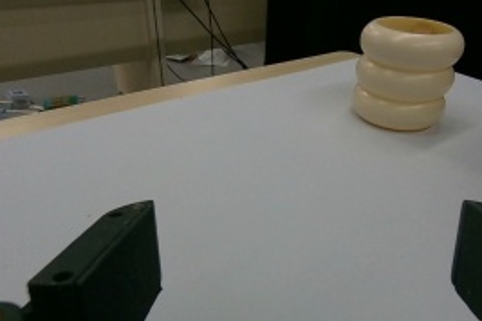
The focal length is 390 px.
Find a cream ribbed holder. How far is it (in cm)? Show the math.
Position in the image: (412, 45)
Endpoints: (356, 65), (452, 81)
Apparent span = sqrt((452 - 356)^2 + (81 - 65)^2) = 97 px
Physical span: about 9.8 cm
Distance from the camera = focal length * physical span / apparent span = 390 * 9.8 / 97 = 39.4 cm
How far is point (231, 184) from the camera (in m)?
0.327
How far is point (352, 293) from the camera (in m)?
0.240
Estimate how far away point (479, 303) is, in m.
0.093
